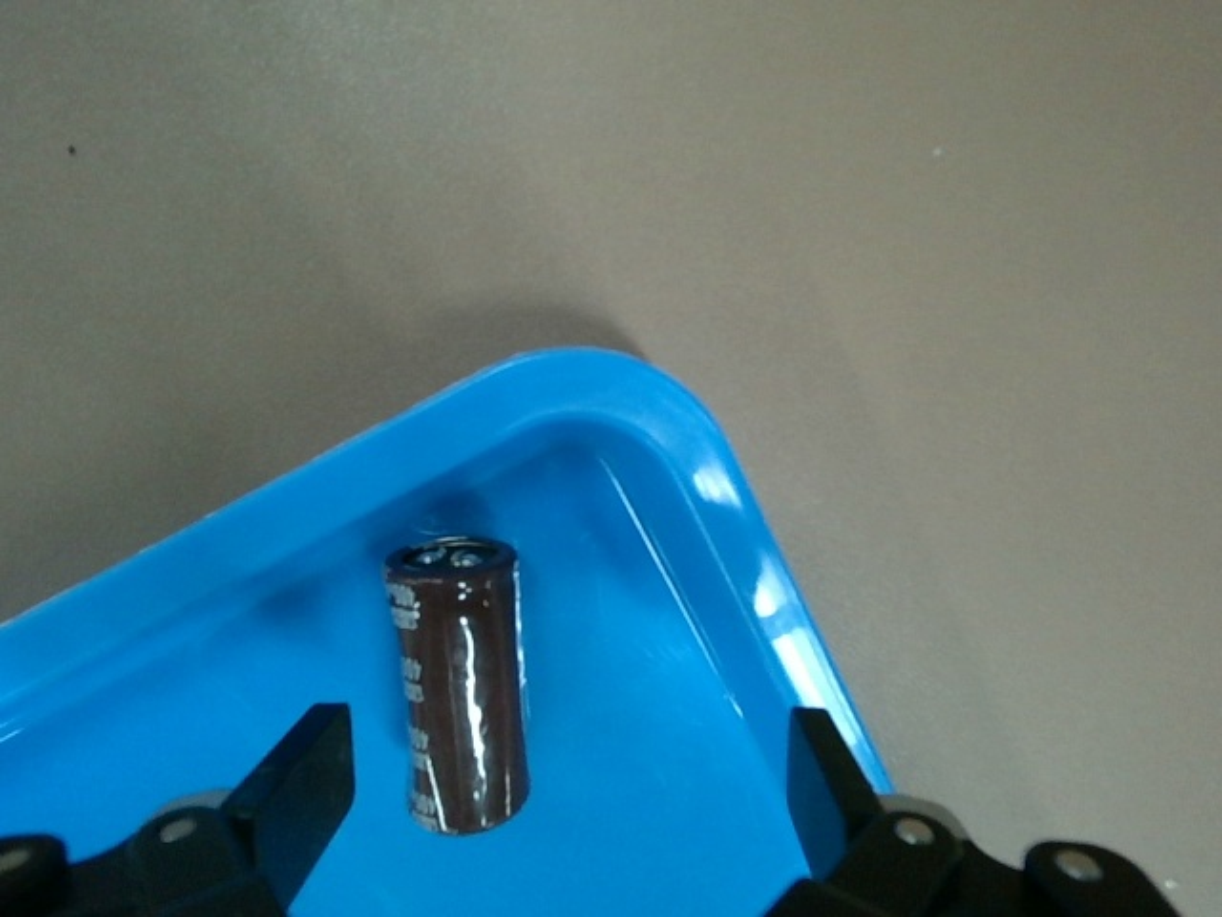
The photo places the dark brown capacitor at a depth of 15 centimetres.
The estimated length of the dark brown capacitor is 7 centimetres.
